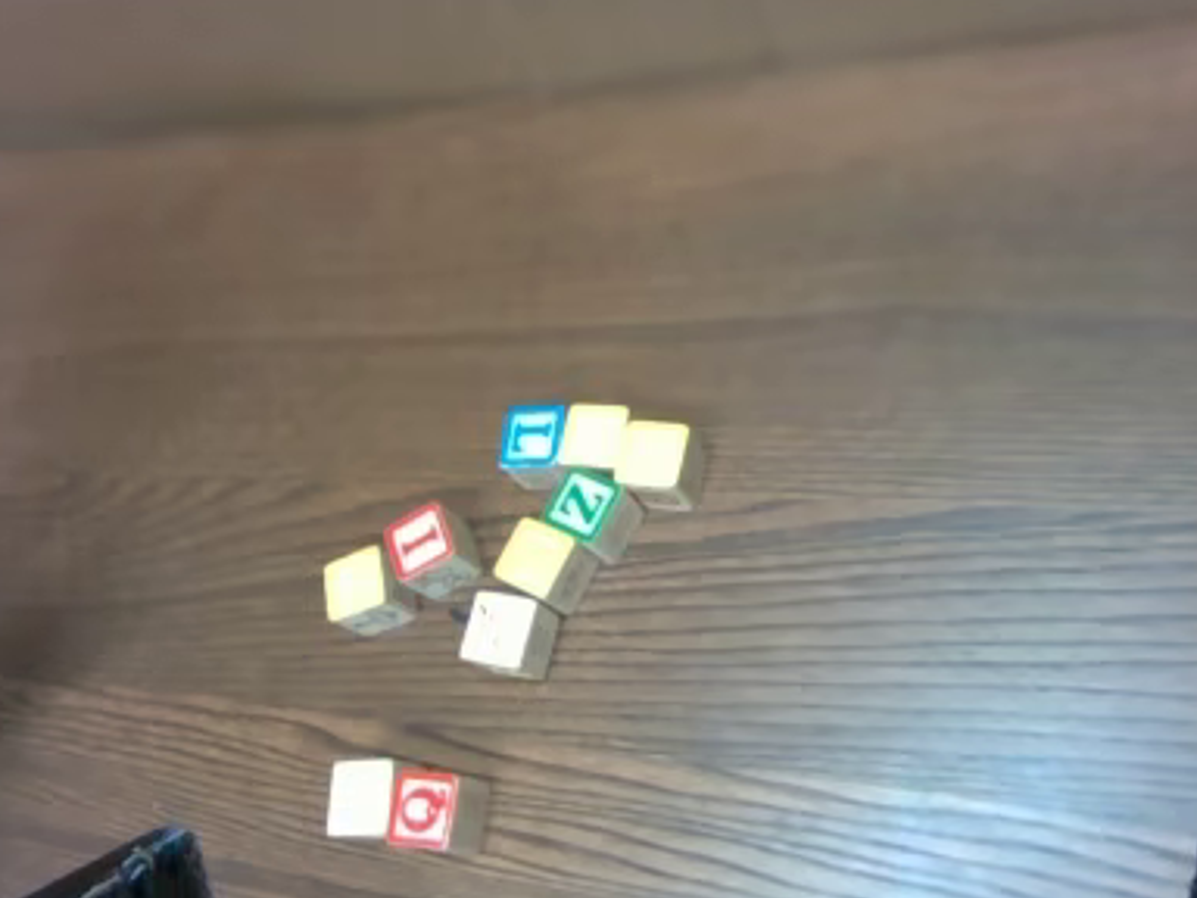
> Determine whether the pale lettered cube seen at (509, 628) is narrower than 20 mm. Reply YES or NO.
NO
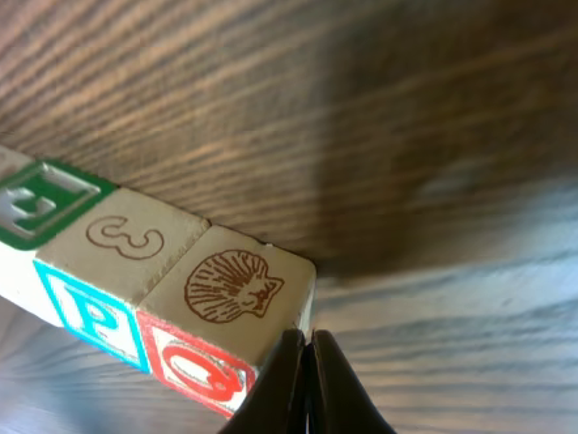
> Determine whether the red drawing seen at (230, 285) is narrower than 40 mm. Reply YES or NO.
YES
